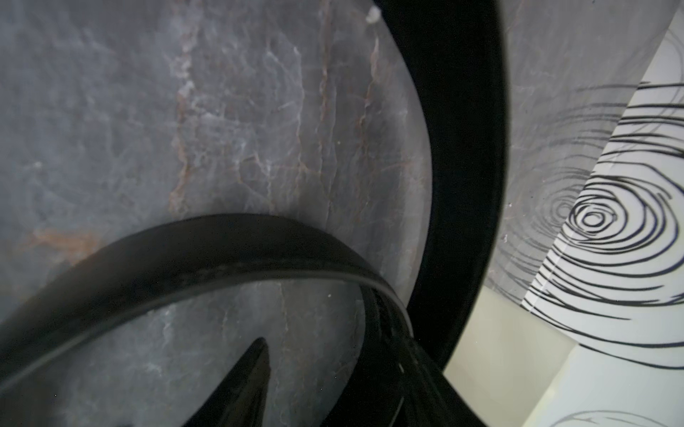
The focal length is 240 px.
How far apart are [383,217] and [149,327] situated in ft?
0.387

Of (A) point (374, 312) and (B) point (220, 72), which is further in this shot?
(A) point (374, 312)

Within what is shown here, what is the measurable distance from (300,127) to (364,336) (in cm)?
12.2

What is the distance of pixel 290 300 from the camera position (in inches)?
4.96

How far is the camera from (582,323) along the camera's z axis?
30.1 centimetres

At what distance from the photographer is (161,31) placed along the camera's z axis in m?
0.067

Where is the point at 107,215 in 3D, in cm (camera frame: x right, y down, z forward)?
(-7.1, 0.1, 7.4)

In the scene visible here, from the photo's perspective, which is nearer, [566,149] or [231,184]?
[231,184]

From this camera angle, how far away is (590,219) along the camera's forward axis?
32.4 centimetres

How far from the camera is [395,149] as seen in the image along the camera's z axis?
0.125 meters

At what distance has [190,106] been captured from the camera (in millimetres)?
76

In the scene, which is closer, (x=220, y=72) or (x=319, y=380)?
(x=220, y=72)

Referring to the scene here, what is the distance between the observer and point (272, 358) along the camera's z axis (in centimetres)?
12.8

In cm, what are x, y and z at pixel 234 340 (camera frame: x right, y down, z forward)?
(-5.1, 5.9, 11.9)

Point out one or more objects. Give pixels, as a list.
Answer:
- strap [222,251]

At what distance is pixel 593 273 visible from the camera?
32.0 cm

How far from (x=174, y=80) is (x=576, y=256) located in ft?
1.451

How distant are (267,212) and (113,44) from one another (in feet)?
0.204
